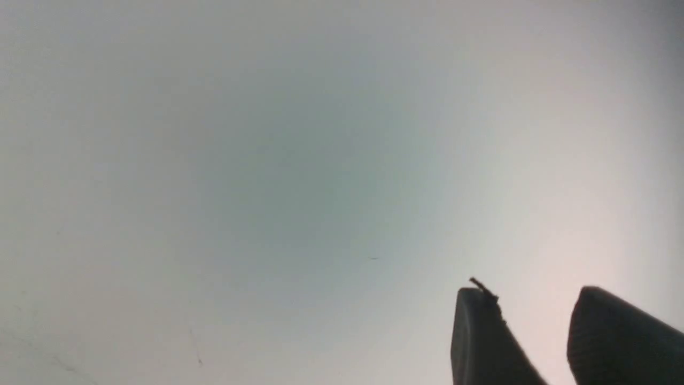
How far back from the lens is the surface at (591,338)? Approximately 0.108 m
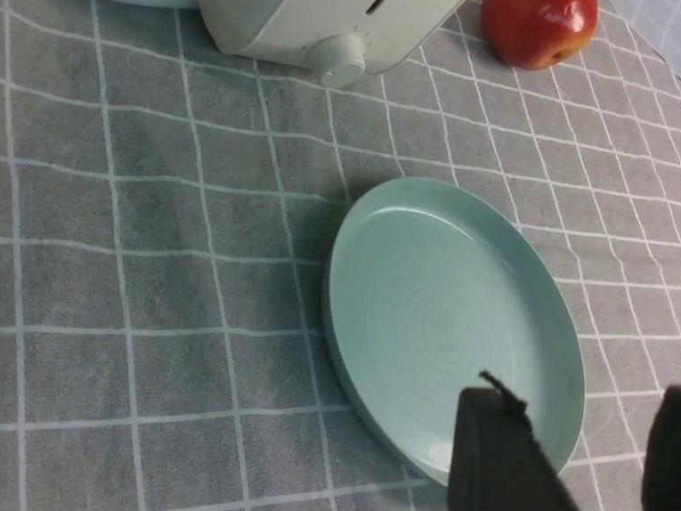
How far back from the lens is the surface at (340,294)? Approximately 0.423 m
